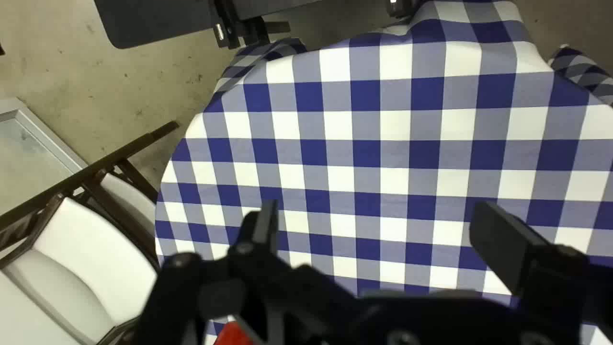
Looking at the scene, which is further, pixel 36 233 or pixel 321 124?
pixel 36 233

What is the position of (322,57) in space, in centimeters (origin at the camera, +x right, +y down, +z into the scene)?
(2.1, -15.9, 48.3)

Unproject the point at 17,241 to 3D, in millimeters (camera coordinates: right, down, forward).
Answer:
(-890, 209, 1084)

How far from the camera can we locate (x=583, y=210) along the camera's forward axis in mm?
476

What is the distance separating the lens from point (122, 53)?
144.3 centimetres

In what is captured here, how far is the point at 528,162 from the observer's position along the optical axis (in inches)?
18.40

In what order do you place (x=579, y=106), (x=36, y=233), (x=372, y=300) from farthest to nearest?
(x=36, y=233) > (x=579, y=106) > (x=372, y=300)

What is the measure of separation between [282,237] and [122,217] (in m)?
0.716

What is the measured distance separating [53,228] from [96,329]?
395mm

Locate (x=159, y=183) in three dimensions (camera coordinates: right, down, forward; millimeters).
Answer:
(-706, 49, 1678)

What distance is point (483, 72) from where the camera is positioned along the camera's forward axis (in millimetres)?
433

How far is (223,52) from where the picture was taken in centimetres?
131.9

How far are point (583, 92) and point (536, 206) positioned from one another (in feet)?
0.526

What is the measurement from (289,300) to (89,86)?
180.6 cm

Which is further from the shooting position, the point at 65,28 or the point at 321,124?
the point at 65,28

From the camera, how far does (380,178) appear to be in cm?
53.6

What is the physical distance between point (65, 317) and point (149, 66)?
38.21 inches

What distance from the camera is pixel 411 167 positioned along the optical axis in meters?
0.514

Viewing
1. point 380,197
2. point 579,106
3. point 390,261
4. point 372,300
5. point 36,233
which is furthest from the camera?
point 36,233

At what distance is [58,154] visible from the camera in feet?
5.678

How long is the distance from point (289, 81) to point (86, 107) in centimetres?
149.3

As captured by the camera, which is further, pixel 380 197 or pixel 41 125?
pixel 41 125

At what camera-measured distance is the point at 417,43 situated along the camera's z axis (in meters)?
0.445
